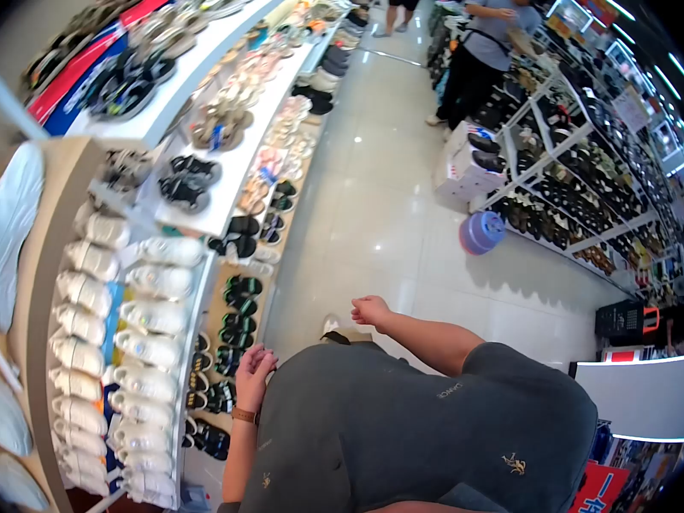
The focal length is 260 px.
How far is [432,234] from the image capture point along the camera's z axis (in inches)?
69.85

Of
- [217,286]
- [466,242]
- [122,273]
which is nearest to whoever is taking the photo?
[122,273]

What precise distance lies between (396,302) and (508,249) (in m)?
0.965

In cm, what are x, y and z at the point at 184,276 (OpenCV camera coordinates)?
(-40.0, 5.0, 58.0)

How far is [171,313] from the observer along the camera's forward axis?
551mm

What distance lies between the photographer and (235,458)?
35.3 cm

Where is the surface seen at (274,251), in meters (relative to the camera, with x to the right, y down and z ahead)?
(-0.360, -0.026, 1.366)

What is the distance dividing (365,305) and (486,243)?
132.6 cm

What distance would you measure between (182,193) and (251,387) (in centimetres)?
55.0

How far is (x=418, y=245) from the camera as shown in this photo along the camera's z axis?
1.771 m

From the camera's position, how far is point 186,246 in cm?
58.6

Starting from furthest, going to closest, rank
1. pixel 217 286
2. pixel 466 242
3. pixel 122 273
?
1. pixel 466 242
2. pixel 217 286
3. pixel 122 273

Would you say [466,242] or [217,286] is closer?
[217,286]

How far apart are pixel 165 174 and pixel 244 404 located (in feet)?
2.137

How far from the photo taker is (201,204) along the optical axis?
2.074 feet

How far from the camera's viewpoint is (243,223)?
1.013 meters

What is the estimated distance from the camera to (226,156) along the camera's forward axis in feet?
2.331

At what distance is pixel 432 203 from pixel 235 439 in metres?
1.819

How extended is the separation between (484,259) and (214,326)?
67.66 inches

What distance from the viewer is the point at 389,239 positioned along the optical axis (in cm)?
179.8

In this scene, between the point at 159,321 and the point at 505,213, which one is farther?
the point at 505,213

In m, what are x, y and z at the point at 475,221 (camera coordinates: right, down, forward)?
(0.908, -0.242, 1.609)

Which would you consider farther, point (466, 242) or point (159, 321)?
point (466, 242)
